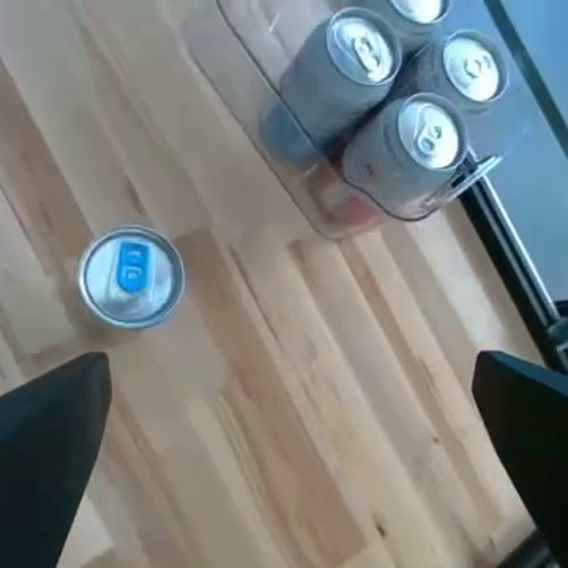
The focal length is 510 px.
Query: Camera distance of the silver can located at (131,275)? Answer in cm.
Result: 25.4
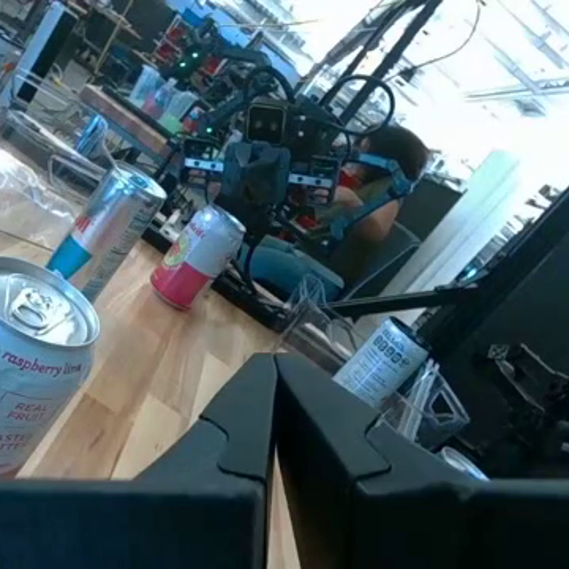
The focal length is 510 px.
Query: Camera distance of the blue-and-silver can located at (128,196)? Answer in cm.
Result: 40.3
